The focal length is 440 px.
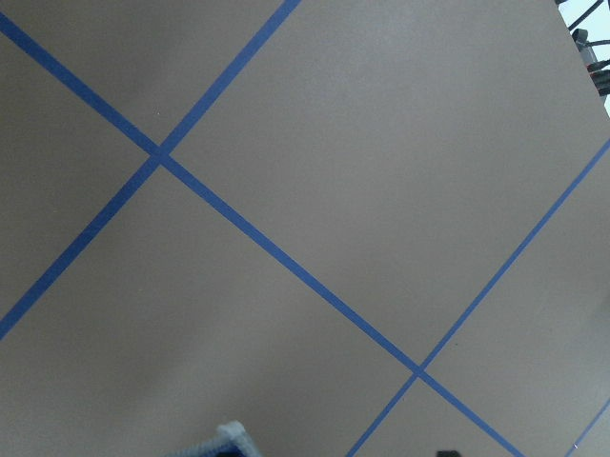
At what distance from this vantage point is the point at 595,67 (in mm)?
600

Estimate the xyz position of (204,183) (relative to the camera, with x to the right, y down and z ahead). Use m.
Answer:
(-0.087, -0.041, 0.382)

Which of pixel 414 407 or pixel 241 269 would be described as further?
pixel 414 407

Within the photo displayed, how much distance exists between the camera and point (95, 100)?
0.334m

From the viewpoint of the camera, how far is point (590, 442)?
75.3cm

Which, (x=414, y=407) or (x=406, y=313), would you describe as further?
(x=414, y=407)

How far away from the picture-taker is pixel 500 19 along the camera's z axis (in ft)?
1.496

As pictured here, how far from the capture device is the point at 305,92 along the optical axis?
39.6 cm

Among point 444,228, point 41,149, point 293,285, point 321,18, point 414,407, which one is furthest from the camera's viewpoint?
point 414,407

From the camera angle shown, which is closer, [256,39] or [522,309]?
[256,39]

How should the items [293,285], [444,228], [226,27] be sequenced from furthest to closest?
[444,228], [293,285], [226,27]

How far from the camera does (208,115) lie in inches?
14.52

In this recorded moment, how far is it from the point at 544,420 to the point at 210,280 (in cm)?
58.6

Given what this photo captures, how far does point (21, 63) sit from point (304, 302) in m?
0.311

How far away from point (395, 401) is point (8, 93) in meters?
0.498

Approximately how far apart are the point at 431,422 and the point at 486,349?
119 mm

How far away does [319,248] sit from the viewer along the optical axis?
44.4 centimetres

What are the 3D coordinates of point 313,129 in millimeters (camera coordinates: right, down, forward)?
(7, -93, 408)

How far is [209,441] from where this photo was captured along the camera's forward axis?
0.451m

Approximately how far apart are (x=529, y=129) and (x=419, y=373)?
31.7 cm

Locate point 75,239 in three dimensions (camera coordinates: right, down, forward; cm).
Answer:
(-18.3, 0.7, 35.3)

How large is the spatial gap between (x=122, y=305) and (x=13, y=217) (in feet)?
0.355

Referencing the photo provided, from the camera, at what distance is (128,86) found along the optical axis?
34.0cm
